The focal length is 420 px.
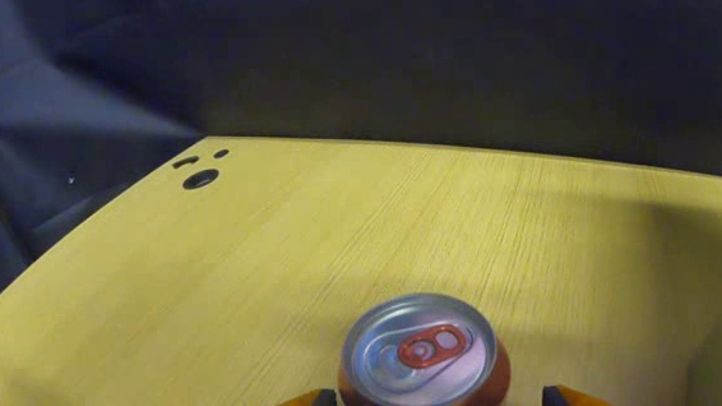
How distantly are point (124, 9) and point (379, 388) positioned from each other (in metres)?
0.59

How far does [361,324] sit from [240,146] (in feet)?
1.75

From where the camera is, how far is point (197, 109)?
0.60 m

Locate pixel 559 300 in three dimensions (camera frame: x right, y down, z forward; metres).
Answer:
(0.137, 0.077, 0.253)

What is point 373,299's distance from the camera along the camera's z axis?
29.5 centimetres

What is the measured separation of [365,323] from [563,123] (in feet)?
1.12

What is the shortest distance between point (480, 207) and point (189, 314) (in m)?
0.28

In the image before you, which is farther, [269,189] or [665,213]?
[269,189]

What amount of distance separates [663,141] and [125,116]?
79.1 cm

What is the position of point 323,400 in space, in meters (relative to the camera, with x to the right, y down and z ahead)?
(-0.016, 0.079, 0.131)

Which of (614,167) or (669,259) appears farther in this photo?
(614,167)

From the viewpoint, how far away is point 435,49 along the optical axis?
0.36 m

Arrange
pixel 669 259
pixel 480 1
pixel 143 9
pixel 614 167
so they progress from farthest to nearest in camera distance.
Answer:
1. pixel 143 9
2. pixel 614 167
3. pixel 480 1
4. pixel 669 259

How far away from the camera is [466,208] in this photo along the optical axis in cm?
36.6

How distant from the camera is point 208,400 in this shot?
237mm

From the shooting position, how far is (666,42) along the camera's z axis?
0.25m

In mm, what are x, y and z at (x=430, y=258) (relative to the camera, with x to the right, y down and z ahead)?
(55, 50, 320)

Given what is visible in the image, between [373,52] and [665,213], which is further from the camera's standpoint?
[373,52]

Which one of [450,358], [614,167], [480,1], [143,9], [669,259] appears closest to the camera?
[450,358]

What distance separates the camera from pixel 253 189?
482 mm

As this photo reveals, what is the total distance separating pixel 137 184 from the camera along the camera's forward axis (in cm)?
59.0

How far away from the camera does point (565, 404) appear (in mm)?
109

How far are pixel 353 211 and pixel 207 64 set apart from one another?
32.0cm
